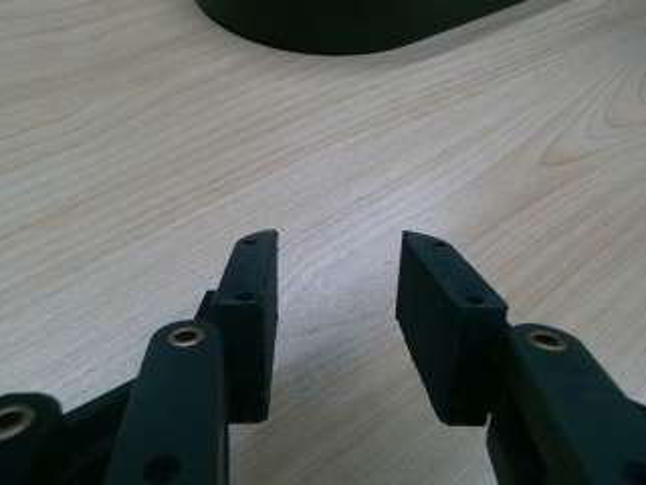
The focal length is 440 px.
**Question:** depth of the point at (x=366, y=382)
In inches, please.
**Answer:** 4.8 in

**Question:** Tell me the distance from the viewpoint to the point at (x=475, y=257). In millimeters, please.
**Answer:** 150 mm

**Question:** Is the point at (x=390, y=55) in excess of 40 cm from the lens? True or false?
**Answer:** False

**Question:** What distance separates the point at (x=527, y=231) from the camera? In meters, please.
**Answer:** 0.159 m

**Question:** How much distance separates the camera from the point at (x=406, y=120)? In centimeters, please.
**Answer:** 18.9 cm

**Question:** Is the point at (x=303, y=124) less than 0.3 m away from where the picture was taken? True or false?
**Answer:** True

